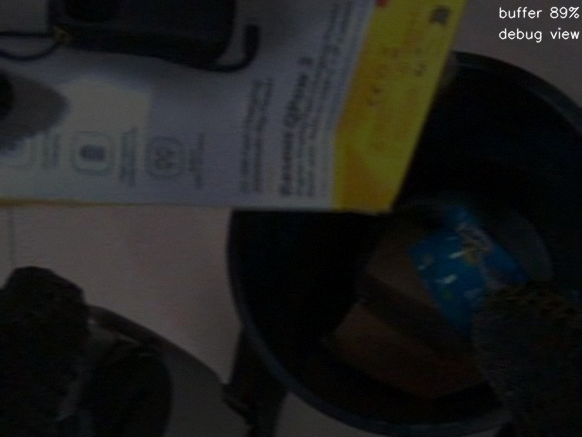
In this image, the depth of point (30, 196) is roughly 180 mm.
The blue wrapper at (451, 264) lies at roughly 534 mm from the camera.
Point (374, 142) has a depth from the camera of 208 mm.
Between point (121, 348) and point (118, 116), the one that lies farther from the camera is point (121, 348).
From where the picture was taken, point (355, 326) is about 522 mm away.
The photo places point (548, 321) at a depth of 86 mm.
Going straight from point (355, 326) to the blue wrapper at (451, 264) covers 99 mm.
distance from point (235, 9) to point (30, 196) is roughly 83 mm
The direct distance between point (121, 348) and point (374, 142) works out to 220 mm.
